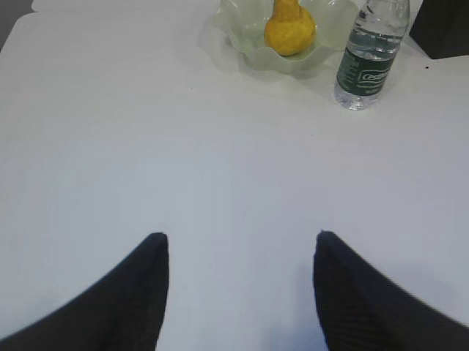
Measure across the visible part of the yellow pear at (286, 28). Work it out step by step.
Actual span ≈ 7.4 cm
Edges: (264, 28), (315, 28)
Span in pixels = 315 - 264 = 51 px
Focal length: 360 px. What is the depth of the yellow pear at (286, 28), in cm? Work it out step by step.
Distance = focal length · actual span / span in pixels = 360 · 7.4 / 51 = 52.2 cm
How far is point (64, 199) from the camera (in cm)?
39.6
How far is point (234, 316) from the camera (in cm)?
32.1
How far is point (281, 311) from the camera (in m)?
0.325
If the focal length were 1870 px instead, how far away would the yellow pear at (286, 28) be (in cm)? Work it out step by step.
Distance = focal length · actual span / span in pixels = 1870 · 7.4 / 51 = 271.3 cm
